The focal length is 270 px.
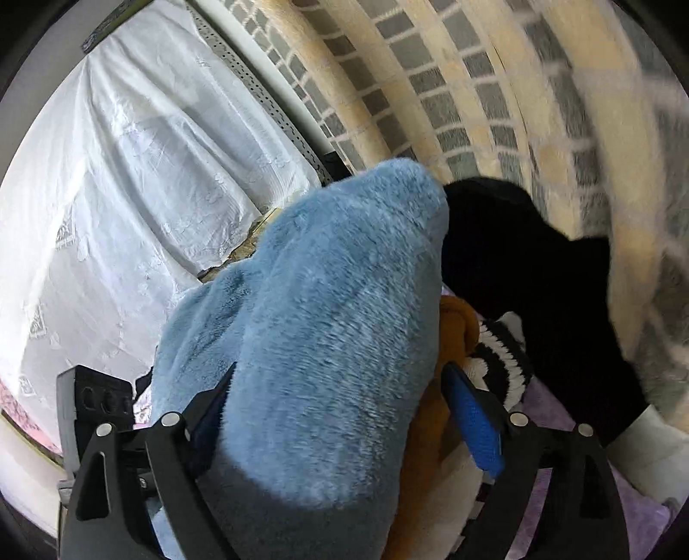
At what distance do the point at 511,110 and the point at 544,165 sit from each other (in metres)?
0.083

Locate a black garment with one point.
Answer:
(530, 267)

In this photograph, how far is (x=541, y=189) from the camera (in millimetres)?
168

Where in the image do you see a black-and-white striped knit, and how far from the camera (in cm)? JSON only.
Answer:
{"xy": [504, 358], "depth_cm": 17.2}

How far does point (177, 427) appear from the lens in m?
0.063

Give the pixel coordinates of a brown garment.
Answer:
[448, 353]

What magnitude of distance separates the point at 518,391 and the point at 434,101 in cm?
30.5

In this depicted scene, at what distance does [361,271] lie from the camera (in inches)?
3.73

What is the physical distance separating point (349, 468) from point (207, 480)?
0.160ft

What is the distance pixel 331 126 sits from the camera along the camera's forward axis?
10.30 inches

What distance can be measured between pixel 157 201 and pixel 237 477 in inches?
27.89

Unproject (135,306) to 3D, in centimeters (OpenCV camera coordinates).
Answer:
(-64.1, 4.1, 61.5)

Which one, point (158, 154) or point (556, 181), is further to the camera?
point (158, 154)

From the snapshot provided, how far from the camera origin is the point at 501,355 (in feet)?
0.571

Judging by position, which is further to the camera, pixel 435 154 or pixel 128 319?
pixel 128 319

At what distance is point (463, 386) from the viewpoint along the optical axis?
9.2cm

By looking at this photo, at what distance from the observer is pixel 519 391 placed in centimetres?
15.7

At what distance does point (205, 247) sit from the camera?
611 millimetres

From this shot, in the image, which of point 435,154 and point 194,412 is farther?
point 435,154

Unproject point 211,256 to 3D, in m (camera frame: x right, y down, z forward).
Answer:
(-0.354, -0.095, 0.627)
